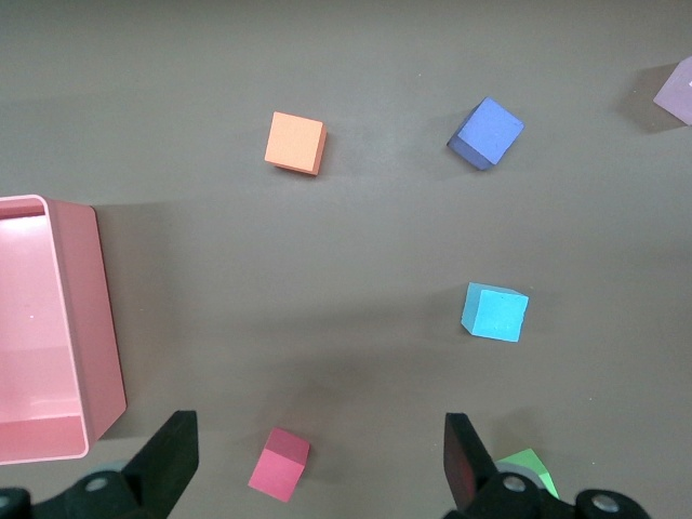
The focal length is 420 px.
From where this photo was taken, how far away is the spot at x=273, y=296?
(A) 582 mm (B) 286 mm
(A)
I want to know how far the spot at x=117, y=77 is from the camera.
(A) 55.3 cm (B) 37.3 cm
(A)
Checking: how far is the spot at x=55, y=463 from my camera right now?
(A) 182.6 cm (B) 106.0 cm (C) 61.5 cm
(C)
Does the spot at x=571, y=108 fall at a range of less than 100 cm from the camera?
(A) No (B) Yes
(B)
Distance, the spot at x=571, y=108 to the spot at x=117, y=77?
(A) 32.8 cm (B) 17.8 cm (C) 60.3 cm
(C)
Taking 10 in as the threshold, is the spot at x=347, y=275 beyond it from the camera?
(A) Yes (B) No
(A)
